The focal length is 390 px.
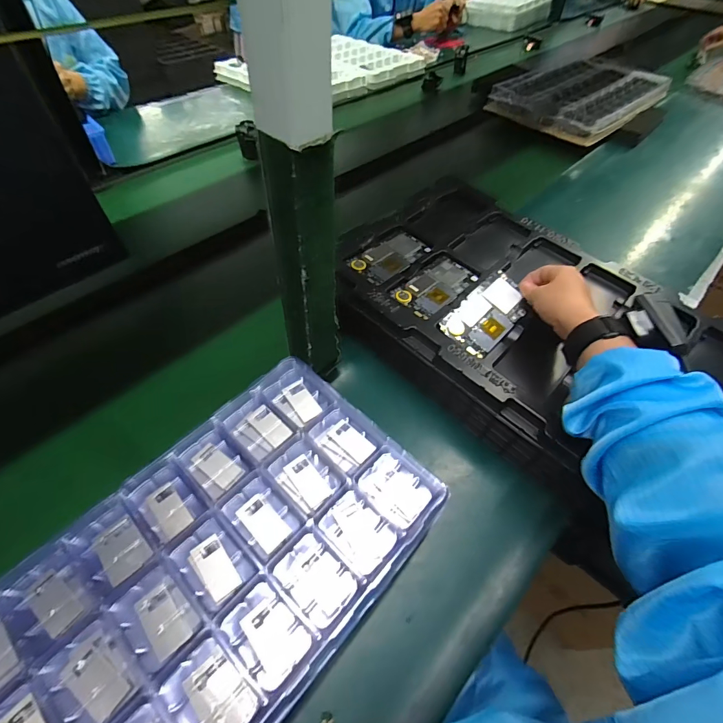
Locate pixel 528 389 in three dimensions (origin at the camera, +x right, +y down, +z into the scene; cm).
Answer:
(20.1, 3.4, 47.0)

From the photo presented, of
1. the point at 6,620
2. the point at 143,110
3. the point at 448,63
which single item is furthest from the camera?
the point at 448,63

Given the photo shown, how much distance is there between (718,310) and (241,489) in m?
1.55

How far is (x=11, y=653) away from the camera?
0.869ft

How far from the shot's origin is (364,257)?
0.56m

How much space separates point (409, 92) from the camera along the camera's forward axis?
1.26 m

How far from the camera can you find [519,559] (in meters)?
0.40

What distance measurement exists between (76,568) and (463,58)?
1651mm

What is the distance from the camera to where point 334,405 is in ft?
1.25

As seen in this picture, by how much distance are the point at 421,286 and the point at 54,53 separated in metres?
1.14

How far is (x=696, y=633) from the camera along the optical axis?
0.22m

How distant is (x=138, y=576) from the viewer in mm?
294

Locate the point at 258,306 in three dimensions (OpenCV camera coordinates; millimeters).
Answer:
(-169, -91, 639)

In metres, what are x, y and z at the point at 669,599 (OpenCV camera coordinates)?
(0.171, 0.133, 0.217)

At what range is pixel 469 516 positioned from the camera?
1.415 ft

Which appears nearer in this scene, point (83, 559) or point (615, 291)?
point (83, 559)

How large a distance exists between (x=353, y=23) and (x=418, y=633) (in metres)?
1.95

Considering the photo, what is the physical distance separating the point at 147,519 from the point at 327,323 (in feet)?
0.82

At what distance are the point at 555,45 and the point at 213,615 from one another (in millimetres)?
2303

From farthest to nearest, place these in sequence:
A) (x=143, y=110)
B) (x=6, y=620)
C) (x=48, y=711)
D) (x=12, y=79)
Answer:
(x=143, y=110)
(x=12, y=79)
(x=6, y=620)
(x=48, y=711)

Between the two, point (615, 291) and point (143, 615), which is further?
point (615, 291)

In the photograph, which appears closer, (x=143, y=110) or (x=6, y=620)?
(x=6, y=620)

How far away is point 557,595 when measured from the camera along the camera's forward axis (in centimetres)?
83.6
